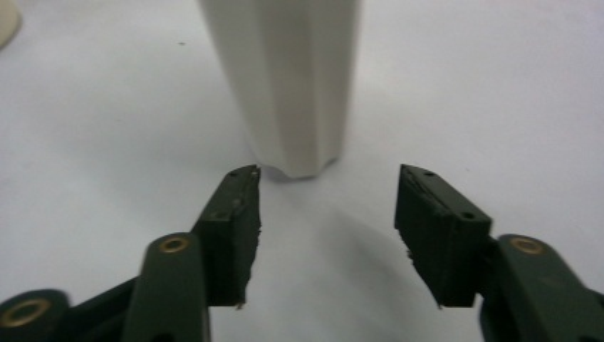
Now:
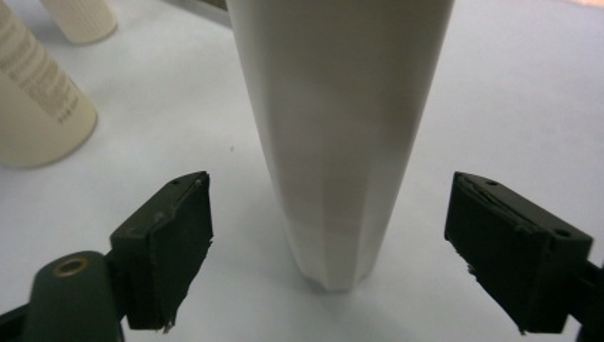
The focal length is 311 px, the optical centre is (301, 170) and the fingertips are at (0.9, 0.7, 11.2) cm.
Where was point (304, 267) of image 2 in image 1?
[263, 158]
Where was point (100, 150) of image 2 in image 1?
[26, 52]
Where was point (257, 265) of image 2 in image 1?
[209, 159]
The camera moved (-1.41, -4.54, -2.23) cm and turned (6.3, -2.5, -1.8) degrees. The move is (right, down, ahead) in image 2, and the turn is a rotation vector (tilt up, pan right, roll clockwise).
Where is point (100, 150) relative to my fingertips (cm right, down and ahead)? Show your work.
Same point in image 1: (26, 52)
Lens distortion: small
Without the rotation = (26, 52) rotated by (-6.3, 2.5, 1.8) degrees = (61, 85)
Disparity in y = 85 − 150 = -65 px
Pixels from centre = 85 − 170 = -85 px
Depth = (focal length × move down − pixels from centre × move ahead) / disparity = (311 × (-4.54) − (-85) × (-2.23)) / (-65) = (-1411.94 − 189.55) / (-65) = -1601.49 / (-65) = 24.6 cm
Right of the camera ≈ -16.1 cm
Down from the camera ≈ -1.6 cm
Offset = (right, down, depth) − fingertips = (-16.1, -1.6, 24.6) − (0.9, 0.7, 11.2) = (-17.0, -2.3, 13.4) cm
Between the fingers? no
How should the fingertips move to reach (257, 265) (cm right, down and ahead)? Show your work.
Same point in image 1: (209, 159)
Lens distortion: small
Without the rotation = (209, 159) rotated by (-6.3, 2.5, 1.8) degrees = (223, 191)
Disparity in y = 191 − 265 = -74 px
Pixels from centre = 191 − 170 = 21 px
Depth = (focal length × move down − pixels from centre × move ahead) / disparity = (311 × (-4.54) − 21 × (-2.23)) / (-74) = (-1411.94 − (-46.83)) / (-74) = -1365.11 / (-74) = 18.4 cm
Right of the camera = (x − centre x) × depth / focal length = (257 − 301) × 18.4 / 311 = -2.6 cm
Down from the camera = (y − centre y) × depth / focal length = (265 − 170) × 18.4 / 311 = 5.6 cm
Offset = (right, down, depth) − fingertips = (-2.6, 5.6, 18.4) − (0.9, 0.7, 11.2) = (-3.5, 4.9, 7.2) cm
Between the fingers? no
